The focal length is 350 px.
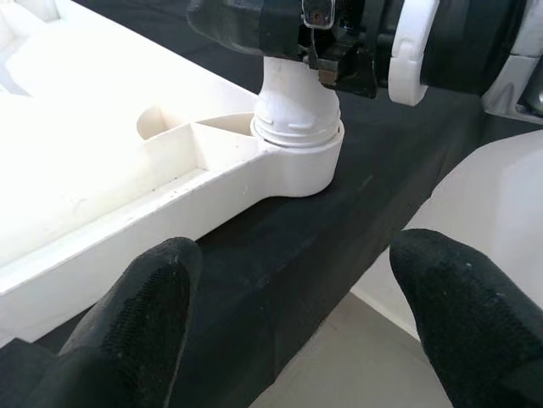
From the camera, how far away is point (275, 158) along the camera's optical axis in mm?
215

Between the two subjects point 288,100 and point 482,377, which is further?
point 288,100

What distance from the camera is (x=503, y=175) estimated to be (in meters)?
0.50

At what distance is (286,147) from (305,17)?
86 millimetres

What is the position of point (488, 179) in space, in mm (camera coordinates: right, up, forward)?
(323, 38, 518)

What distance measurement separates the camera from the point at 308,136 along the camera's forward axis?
0.690 feet

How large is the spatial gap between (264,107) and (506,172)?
44.4 centimetres

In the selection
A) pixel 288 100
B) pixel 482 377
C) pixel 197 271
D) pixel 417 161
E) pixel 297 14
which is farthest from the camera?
pixel 417 161

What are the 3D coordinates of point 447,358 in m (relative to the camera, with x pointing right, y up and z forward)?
(0.038, -0.033, 0.075)

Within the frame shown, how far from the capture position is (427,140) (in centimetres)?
31.5

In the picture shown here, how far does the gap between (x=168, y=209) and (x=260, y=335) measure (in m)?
0.09

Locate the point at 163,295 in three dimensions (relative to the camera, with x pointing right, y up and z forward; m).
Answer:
(-0.024, -0.019, 0.074)

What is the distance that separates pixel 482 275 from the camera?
0.07 meters

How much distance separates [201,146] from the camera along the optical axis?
22.9 centimetres

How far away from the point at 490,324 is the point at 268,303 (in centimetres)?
14.1

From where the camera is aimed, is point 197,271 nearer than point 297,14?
Yes

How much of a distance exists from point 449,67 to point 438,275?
0.09 metres

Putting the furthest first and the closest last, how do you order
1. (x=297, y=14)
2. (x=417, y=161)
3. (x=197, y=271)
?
(x=417, y=161) > (x=297, y=14) > (x=197, y=271)

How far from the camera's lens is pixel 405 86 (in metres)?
0.14

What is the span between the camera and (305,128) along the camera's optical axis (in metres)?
0.21

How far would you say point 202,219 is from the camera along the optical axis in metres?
0.20

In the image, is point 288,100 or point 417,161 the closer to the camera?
point 288,100
